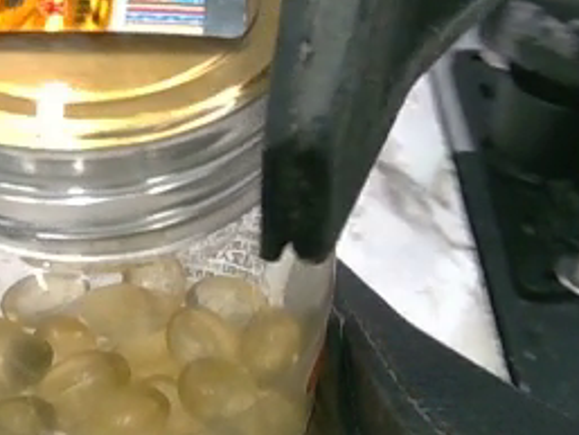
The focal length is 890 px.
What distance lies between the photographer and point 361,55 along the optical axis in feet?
0.20

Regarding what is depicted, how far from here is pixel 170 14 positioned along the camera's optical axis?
74 mm

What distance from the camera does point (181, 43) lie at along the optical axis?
0.236ft

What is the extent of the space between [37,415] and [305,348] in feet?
0.10

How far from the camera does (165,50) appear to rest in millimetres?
71

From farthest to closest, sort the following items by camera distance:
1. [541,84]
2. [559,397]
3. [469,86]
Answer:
[469,86] → [541,84] → [559,397]

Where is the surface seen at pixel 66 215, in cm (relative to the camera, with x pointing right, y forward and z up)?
(-1.9, 7.2, 0.0)

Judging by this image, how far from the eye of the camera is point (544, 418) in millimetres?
84

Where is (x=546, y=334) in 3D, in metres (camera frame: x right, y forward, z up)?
(0.121, 0.444, -0.055)

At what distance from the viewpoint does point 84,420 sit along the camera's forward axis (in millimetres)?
88

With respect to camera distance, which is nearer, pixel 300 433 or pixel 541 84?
pixel 300 433

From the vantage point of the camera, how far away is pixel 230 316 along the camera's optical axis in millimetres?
87

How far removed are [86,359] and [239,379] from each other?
16mm

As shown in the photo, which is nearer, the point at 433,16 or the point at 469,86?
the point at 433,16

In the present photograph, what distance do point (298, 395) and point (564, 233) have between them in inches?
15.96

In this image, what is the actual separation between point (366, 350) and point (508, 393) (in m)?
0.02

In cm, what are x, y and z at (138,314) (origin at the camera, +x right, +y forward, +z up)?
(-1.4, 8.3, -0.9)

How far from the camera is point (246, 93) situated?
0.07 meters

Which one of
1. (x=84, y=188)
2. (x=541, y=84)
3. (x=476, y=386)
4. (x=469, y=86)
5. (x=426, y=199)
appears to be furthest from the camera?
(x=469, y=86)

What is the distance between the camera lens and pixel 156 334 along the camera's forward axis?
8.6cm

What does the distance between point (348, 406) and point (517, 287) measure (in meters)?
0.37

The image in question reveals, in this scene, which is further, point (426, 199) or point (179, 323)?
point (426, 199)

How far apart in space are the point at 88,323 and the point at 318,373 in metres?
0.04
